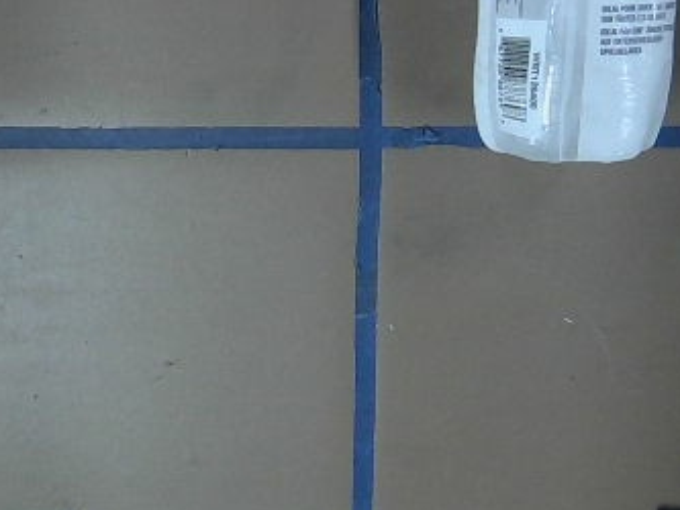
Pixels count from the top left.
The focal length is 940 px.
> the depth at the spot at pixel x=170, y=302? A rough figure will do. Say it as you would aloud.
Forty-four centimetres.
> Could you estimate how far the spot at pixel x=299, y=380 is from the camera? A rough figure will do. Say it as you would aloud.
Forty-six centimetres.
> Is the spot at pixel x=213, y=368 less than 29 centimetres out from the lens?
No.
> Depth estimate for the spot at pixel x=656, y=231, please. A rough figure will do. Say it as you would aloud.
Forty-four centimetres.
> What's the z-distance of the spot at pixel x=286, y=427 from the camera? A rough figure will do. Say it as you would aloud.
Forty-six centimetres.
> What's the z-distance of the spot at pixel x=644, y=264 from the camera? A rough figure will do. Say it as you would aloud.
Forty-four centimetres.
